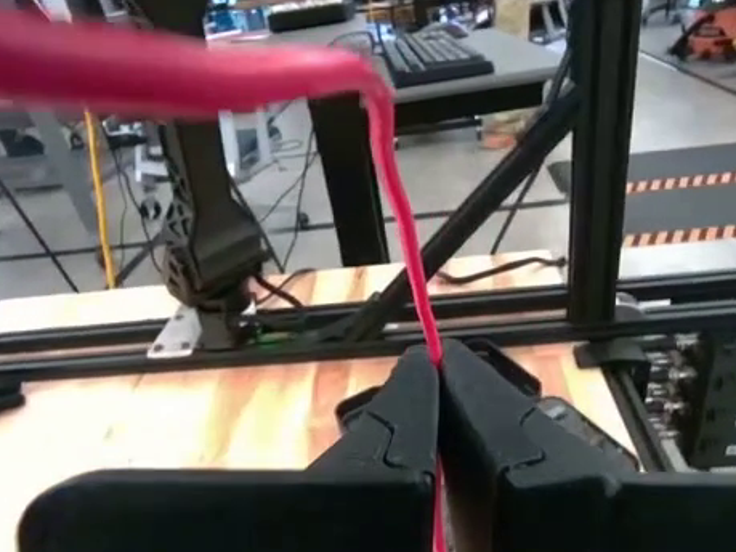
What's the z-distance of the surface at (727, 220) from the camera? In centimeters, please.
199.1
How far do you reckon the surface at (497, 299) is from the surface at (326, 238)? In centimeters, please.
194.8
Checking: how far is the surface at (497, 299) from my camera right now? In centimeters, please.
54.0
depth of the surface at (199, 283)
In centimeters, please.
48.5
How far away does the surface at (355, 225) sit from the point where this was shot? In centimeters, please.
95.6
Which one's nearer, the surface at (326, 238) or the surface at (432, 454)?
surface at (432, 454)
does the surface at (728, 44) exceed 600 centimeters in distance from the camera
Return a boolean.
false
